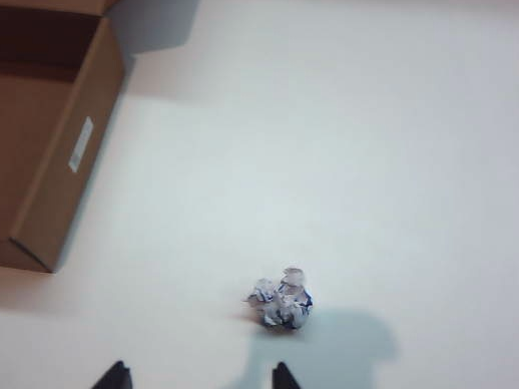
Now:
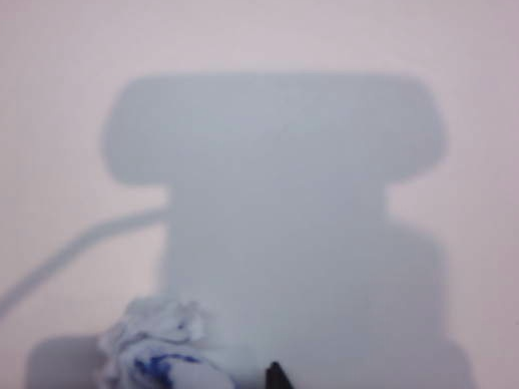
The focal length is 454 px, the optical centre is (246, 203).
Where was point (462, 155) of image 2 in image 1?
[384, 240]
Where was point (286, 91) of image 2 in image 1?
[323, 212]
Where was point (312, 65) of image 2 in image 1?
[332, 205]
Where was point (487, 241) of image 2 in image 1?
[392, 270]
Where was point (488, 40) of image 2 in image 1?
[395, 204]
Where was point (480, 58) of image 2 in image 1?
[392, 209]
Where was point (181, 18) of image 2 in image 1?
[289, 185]
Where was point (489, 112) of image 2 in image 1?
[394, 227]
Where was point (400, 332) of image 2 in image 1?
[358, 297]
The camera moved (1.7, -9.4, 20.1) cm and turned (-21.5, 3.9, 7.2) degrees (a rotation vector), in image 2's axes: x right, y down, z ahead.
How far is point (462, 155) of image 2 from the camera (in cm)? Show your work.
Match in image 1: (384, 240)
Lens distortion: small
With the camera's turn undone = (384, 240) rotated by (21.5, -3.9, -7.2) degrees = (349, 50)
Shift in x = 349 - 462 = -113 px
Pixels from centre = 349 - 246 = 103 px
Depth = (focal length × move right - pixels from centre × move ahead) / shift = (454 × 1.7 - 103 × 20.1) / (-113) = (771.8 - 2070.3) / (-113) = -1298.5 / (-113) = 11.5 cm
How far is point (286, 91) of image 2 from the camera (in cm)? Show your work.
Match in image 1: (323, 212)
Lens distortion: small
With the camera's turn undone = (323, 212) rotated by (21.5, -3.9, -7.2) degrees = (285, 27)
Shift in y = 27 - 91 = -64 px
Pixels from centre = 27 - 203 = -176 px
Depth = (focal length × move down - pixels from centre × move ahead) / shift = (454 × (-9.4) - (-176) × 20.1) / (-64) = (-4267.6 - (-3537.6)) / (-64) = -730 / (-64) = 11.4 cm
